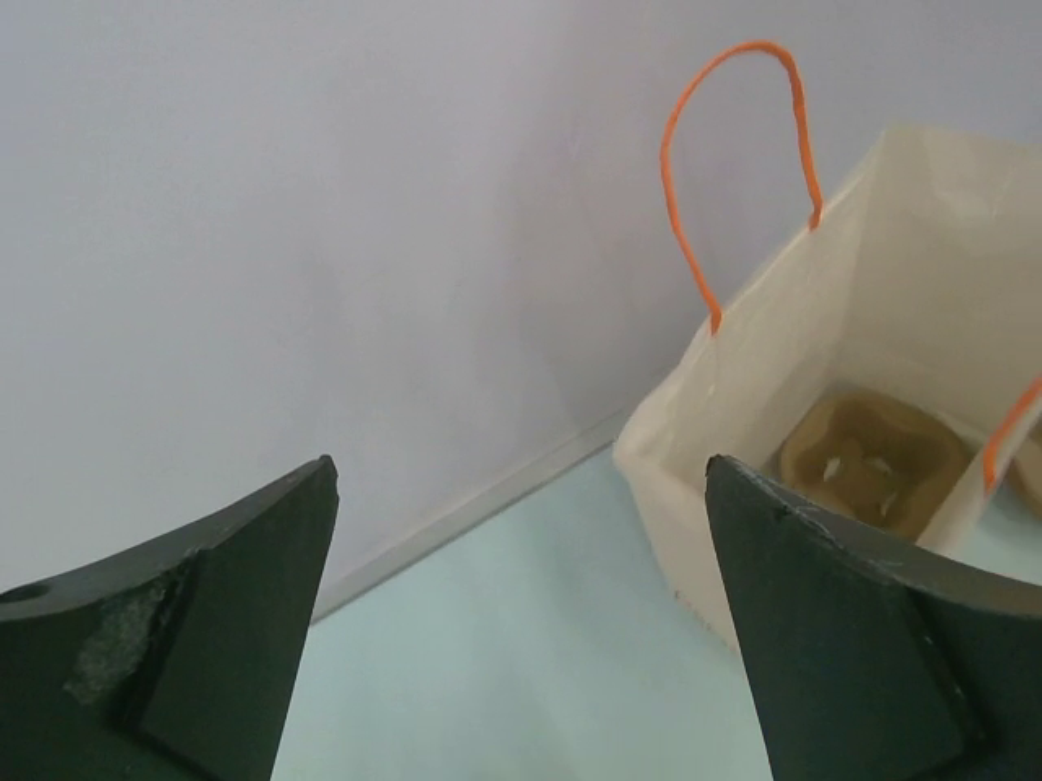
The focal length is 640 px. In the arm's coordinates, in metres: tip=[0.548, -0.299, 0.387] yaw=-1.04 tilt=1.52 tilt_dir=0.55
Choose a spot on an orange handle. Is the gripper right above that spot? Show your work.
Orange handle: pixel (766, 47)
Spot straight below the gripper: (689, 723)
Offset right in the picture ≈ 0.123 m
Offset up in the picture ≈ 0.313 m
Picture right, in the arm's axes = (cos(yaw), sin(yaw)) = (cos(-1.04), sin(-1.04)) = (0.506, -0.862)
Picture up, in the arm's axes = (-sin(yaw), cos(yaw)) = (0.862, 0.506)
Move = offset right · picture right + offset up · picture up = 0.123 · (0.506, -0.862) + 0.313 · (0.862, 0.506) = (0.332, 0.052) m
New position = tip + move = (0.548, -0.299) + (0.332, 0.052) = (0.880, -0.247) m
Length of the move = √(0.332² + 0.052²) = 0.336 m
Lined up (within 0.02 m)? 0.336 ≥ 0.02, so no
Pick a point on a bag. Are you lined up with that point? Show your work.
Bag: pixel (906, 293)
Spot straight below the gripper: (689, 723)
Offset right in the picture ≈ 0.170 m
Offset up in the picture ≈ 0.185 m
Picture right, in the arm's axes = (cos(yaw), sin(yaw)) = (cos(-1.04), sin(-1.04)) = (0.506, -0.862)
Picture up, in the arm's axes = (-sin(yaw), cos(yaw)) = (0.862, 0.506)
Move = offset right · picture right + offset up · picture up = 0.170 · (0.506, -0.862) + 0.185 · (0.862, 0.506) = (0.245, -0.053) m
New position = tip + move = (0.548, -0.299) + (0.245, -0.053) = (0.793, -0.352) m
Length of the move = √(0.245² + (-0.053)²) = 0.251 m
Lined up (within 0.02 m)? 0.251 ≥ 0.02, so no
